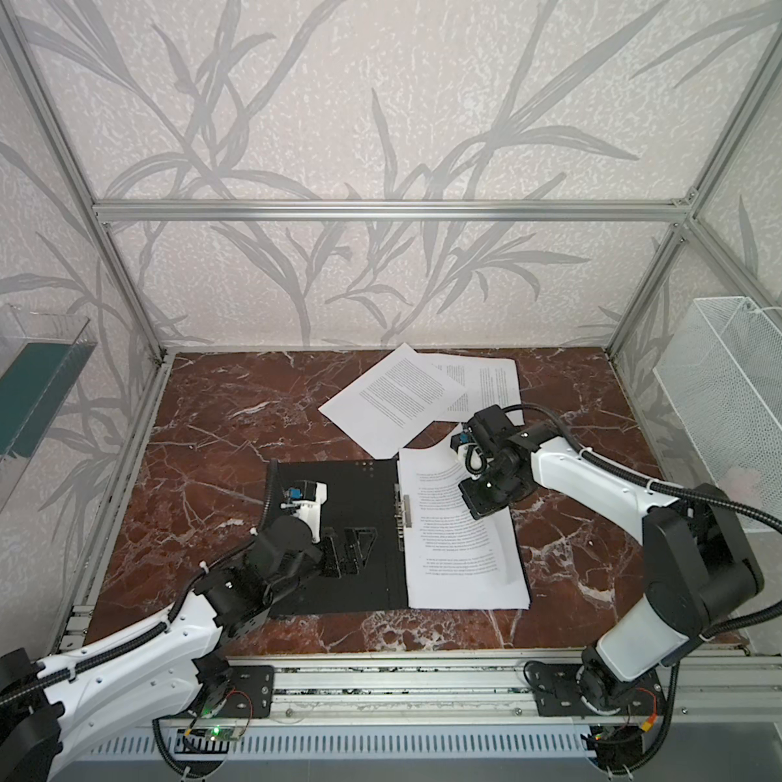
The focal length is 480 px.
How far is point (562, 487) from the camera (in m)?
0.614
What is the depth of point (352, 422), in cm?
109.1
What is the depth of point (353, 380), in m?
1.171
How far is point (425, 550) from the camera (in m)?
0.904
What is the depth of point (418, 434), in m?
1.075
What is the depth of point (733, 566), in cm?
47.9
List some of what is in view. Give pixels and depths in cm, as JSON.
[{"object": "printed sheet under pile", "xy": [391, 405], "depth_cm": 112.4}]
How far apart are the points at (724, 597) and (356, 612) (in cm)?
55.0
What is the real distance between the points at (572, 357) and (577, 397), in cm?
13.6
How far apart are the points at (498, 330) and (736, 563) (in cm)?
84.2
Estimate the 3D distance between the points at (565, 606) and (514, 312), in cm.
67.9
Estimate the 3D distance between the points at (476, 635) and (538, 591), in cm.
14.5
